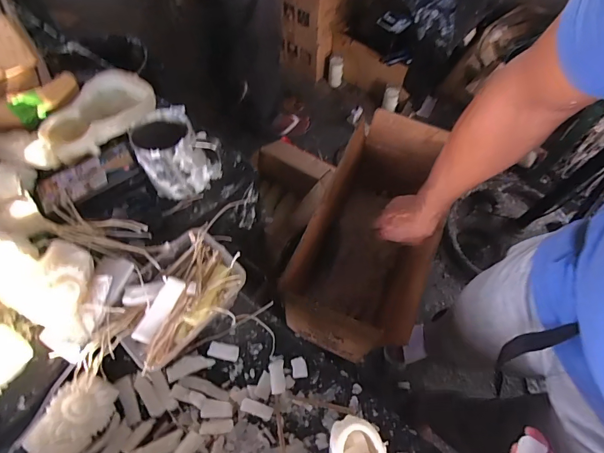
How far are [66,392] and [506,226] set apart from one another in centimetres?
126.3

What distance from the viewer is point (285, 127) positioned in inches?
60.53

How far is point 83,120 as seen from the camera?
24.37 inches

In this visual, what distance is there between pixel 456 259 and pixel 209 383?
1.00m

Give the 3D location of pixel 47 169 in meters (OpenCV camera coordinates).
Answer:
(-0.406, -0.091, 0.595)

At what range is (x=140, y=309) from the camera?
0.48m

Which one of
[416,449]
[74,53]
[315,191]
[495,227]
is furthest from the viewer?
[495,227]

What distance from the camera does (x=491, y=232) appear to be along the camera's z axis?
1.25 meters

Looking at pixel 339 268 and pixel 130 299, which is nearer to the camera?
pixel 130 299

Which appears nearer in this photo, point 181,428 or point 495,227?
point 181,428

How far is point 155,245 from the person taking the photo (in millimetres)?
527

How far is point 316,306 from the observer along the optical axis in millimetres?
617

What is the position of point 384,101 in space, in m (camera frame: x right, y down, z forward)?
(0.344, -0.519, 1.548)

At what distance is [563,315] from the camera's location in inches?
16.38

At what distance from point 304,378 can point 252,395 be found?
0.233ft

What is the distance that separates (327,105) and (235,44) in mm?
439

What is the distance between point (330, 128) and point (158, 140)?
107.7 centimetres

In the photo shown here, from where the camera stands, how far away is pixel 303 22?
1.51 meters

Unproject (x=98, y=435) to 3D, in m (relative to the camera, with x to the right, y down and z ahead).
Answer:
(-0.249, 0.257, 0.456)

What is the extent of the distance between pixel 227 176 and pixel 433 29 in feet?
2.67

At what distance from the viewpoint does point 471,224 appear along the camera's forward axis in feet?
4.22

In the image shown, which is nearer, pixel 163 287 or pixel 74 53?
pixel 163 287

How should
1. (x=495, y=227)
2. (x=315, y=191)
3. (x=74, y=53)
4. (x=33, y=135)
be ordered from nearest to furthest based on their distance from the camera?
(x=33, y=135) → (x=74, y=53) → (x=315, y=191) → (x=495, y=227)
